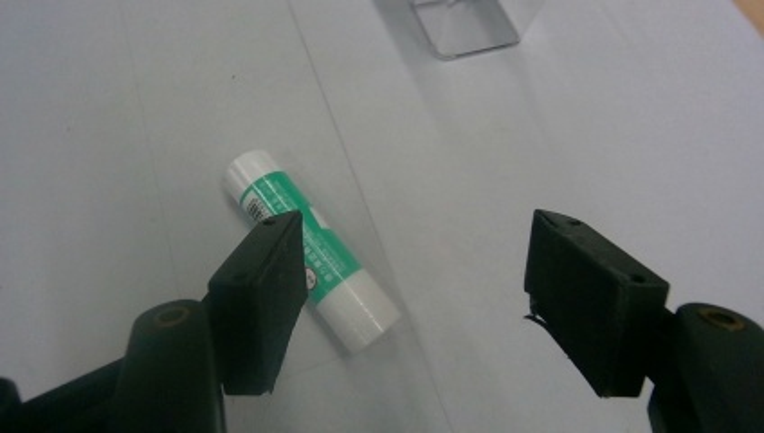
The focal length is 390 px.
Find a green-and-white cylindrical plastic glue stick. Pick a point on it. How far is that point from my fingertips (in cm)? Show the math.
Where the fingertips would meet: at (412, 239), depth ≈ 11.2 cm
Green-and-white cylindrical plastic glue stick: at (357, 309), depth ≈ 15.2 cm
Ahead = object depth - fingertip depth = 15.2 - 11.2 = 4.0 cm
Right of the fingertips ≈ -1.8 cm
Down from the fingertips ≈ 3.0 cm
Total distance = sqrt(ahead^2 + right^2 + down^2) = sqrt(4.0^2 + (-1.8)^2 + 3.0^2) = 5.3 cm
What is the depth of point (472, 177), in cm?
20.5
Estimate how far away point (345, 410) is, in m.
0.162
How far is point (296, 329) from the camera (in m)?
0.171
